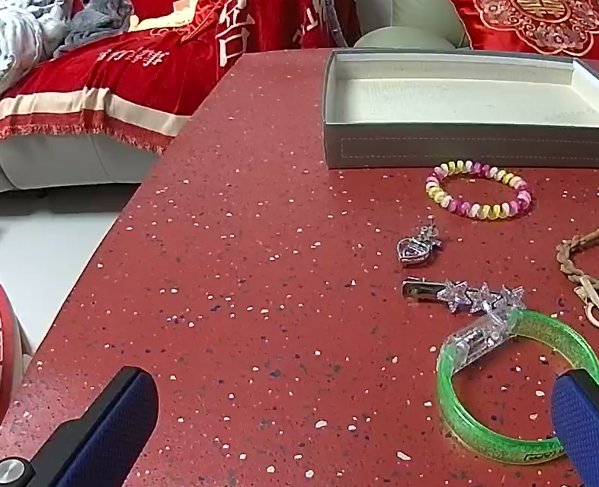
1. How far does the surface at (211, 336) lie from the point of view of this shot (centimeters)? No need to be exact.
around 23 cm
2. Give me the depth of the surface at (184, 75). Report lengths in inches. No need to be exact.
around 39 in
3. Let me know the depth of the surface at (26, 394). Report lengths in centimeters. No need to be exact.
around 21 cm
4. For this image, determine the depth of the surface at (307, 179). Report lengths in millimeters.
around 340 mm
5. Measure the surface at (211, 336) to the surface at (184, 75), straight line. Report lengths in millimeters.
around 887 mm
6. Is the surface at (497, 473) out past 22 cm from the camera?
no
